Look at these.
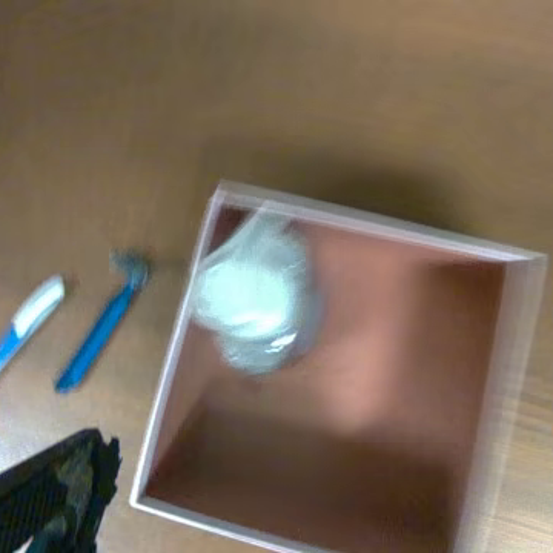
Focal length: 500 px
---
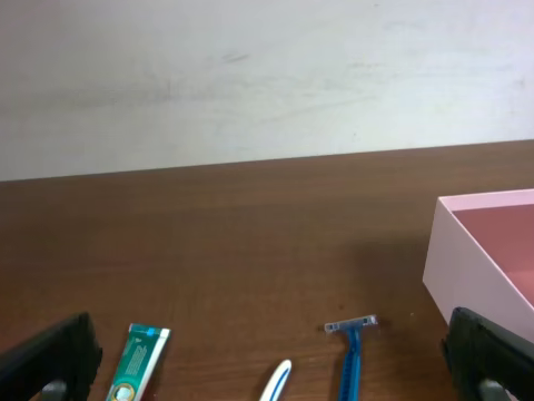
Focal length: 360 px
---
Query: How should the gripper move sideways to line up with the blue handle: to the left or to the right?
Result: right
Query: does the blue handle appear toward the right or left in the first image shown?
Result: left
